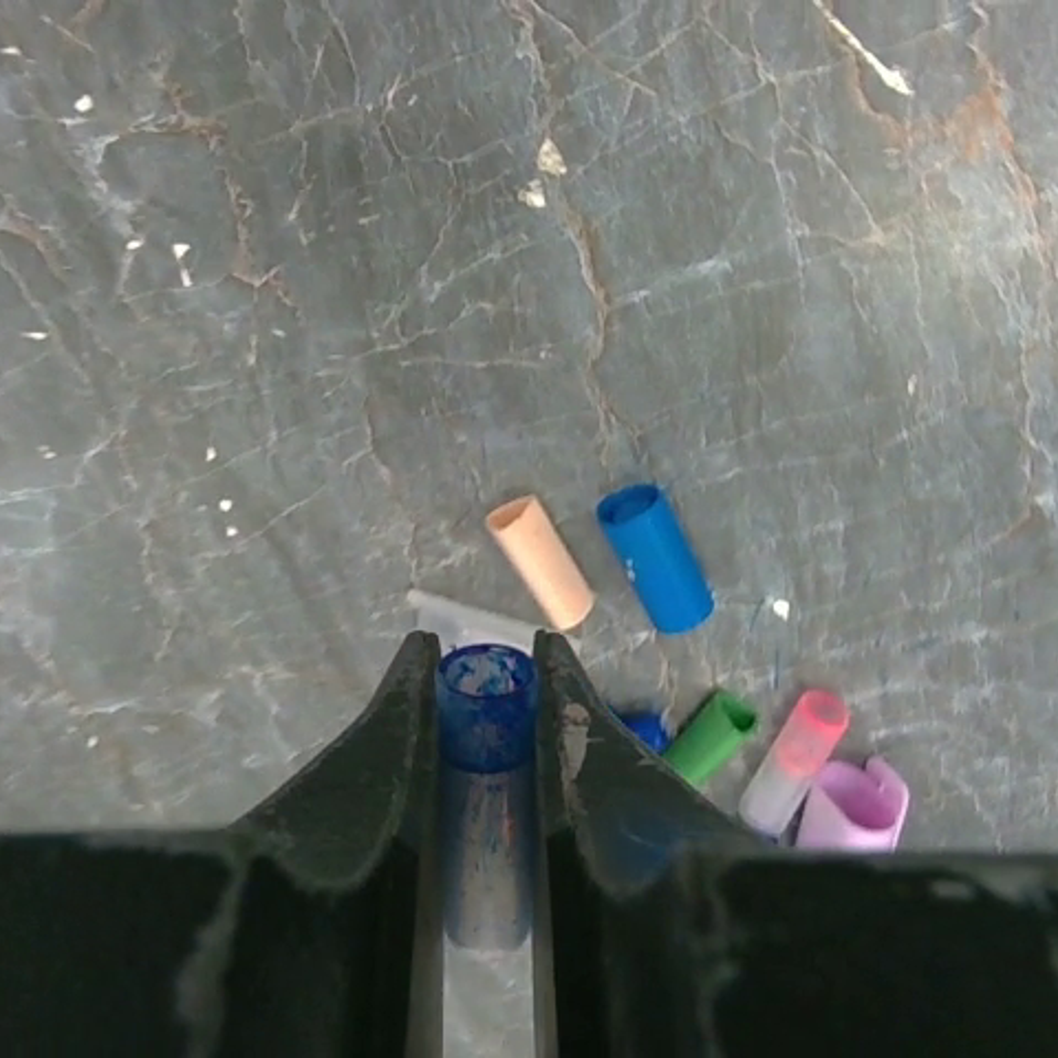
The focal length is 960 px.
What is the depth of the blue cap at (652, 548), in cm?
20.8
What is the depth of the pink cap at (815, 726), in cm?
23.4
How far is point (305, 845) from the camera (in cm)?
7.2
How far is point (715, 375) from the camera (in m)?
0.192
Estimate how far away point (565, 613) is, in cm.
21.8
